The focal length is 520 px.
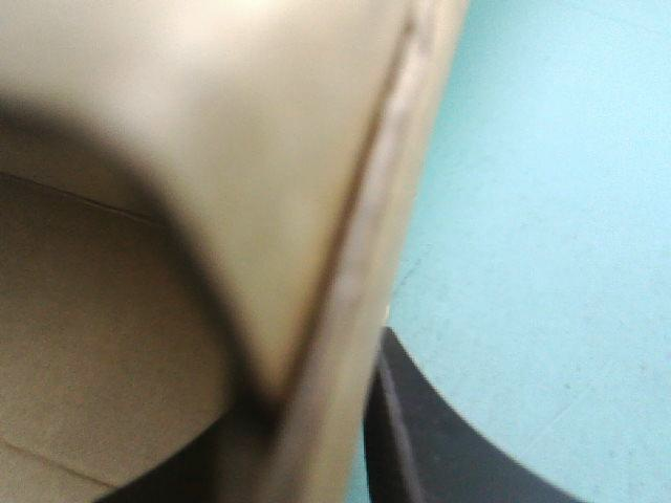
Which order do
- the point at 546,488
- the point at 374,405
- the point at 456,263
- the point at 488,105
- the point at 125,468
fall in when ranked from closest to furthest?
the point at 546,488 < the point at 374,405 < the point at 125,468 < the point at 456,263 < the point at 488,105

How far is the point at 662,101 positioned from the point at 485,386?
0.696ft

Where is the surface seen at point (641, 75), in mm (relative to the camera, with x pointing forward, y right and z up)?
(320, 187, 93)

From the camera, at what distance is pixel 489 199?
268 mm

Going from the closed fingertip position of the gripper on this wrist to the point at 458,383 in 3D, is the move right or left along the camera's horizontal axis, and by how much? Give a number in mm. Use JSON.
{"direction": "right", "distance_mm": 50}

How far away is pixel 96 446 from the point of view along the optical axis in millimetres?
197

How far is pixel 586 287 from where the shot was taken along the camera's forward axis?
241 mm

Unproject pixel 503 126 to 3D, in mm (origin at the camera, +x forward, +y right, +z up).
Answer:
(297, 97, 58)

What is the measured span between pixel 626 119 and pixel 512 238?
11.3 centimetres

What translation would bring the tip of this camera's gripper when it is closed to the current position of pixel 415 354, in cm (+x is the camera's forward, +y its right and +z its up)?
(10.1, 3.4, -2.3)

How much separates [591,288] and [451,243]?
66 millimetres

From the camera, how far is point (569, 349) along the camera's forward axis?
8.84 inches

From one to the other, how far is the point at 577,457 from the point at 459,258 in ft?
0.308

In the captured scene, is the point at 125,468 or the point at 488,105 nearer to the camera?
the point at 125,468

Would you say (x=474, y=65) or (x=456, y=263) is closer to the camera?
(x=456, y=263)

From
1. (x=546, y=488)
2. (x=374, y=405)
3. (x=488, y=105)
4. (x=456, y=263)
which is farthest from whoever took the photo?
(x=488, y=105)

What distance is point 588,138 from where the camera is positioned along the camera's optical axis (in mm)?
291

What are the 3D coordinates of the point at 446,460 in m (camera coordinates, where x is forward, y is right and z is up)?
(0.069, 0.015, -0.031)

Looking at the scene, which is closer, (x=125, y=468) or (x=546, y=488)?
(x=546, y=488)

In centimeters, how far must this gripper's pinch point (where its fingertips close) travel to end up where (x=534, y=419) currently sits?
12.5

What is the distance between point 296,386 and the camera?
0.302ft

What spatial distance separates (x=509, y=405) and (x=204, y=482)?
0.178 m

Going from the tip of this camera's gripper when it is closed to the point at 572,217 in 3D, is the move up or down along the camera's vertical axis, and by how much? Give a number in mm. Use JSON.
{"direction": "up", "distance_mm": 37}

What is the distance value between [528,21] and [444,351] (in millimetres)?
242

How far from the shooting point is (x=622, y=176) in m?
0.277

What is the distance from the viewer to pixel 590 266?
247 millimetres

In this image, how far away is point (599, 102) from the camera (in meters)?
0.307
